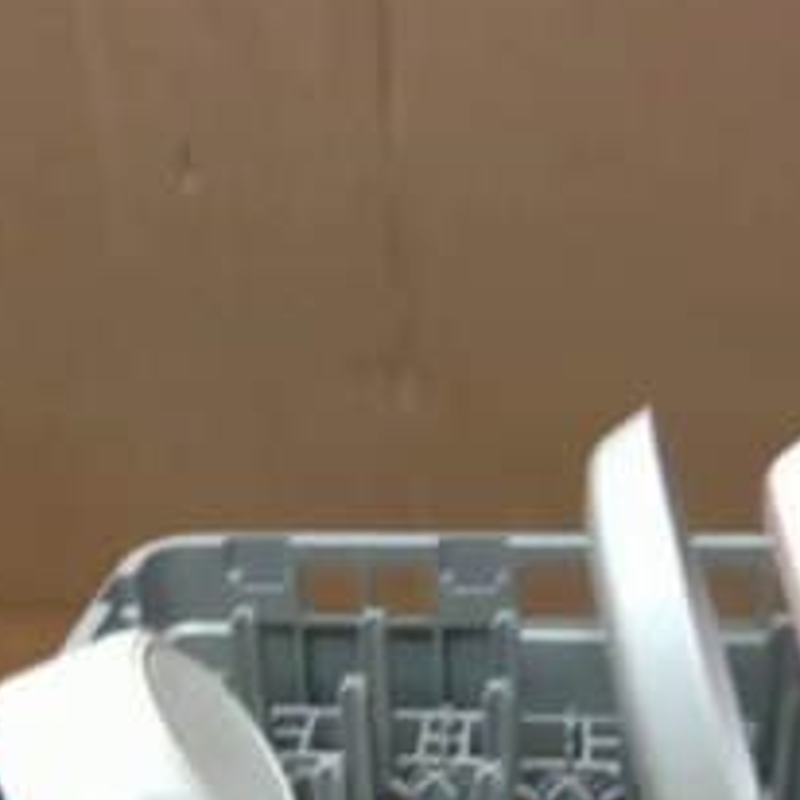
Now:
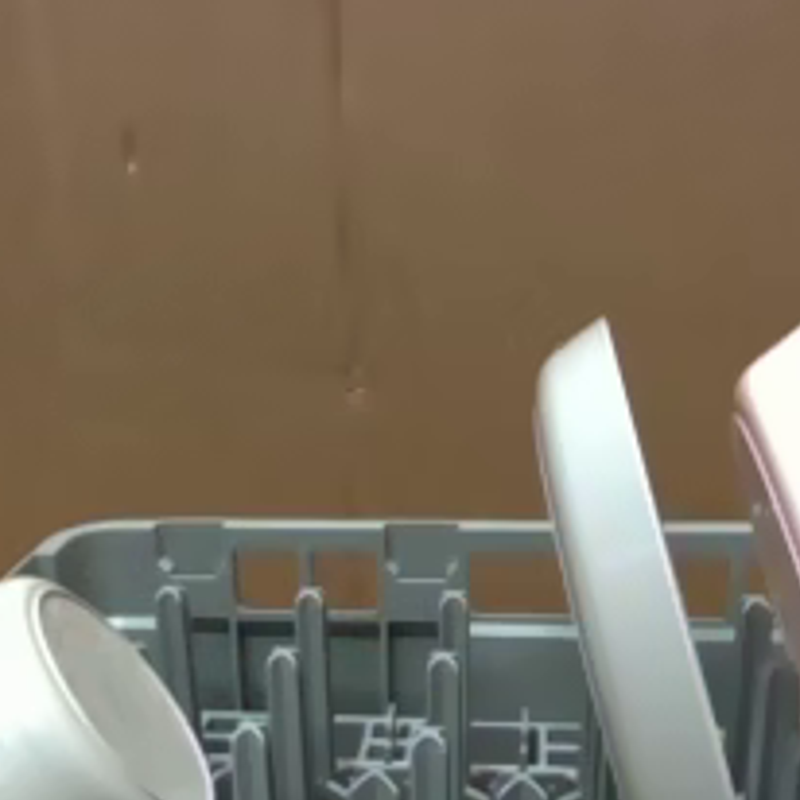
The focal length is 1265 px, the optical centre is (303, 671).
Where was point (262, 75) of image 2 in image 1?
[313, 96]
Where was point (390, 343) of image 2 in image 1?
[438, 349]
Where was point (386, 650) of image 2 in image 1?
[441, 651]
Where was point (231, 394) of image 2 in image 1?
[286, 395]
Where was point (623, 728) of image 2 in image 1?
out of view
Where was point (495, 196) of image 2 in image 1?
[538, 210]
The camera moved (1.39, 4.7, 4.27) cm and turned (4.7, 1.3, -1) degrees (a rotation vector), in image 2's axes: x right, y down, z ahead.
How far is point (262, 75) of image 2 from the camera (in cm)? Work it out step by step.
Same point in image 1: (313, 96)
Lens distortion: small
With the camera's turn undone = (313, 96) rotated by (-4.7, -1.3, 1) degrees = (293, 217)
Parallax in y = 217 - 75 = 142 px
Pixels from centre = 217 - 671 = -454 px
Depth = (focal length * move down - pixels from centre * move ahead) / parallax = (1265 * 4.7 - (-454) * 4.27) / 142 = (5945.5 - (-1938.58)) / 142 = 7884.08 / 142 = 55.5 cm
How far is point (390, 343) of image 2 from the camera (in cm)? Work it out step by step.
Same point in image 1: (438, 349)
Lens distortion: small
With the camera's turn undone = (438, 349) rotated by (-4.7, -1.3, 1) degrees = (412, 460)
Parallax in y = 460 - 343 = 117 px
Pixels from centre = 460 - 671 = -211 px
Depth = (focal length * move down - pixels from centre * move ahead) / parallax = (1265 * 4.7 - (-211) * 4.27) / 117 = (5945.5 - (-900.97)) / 117 = 6846.47 / 117 = 58.5 cm
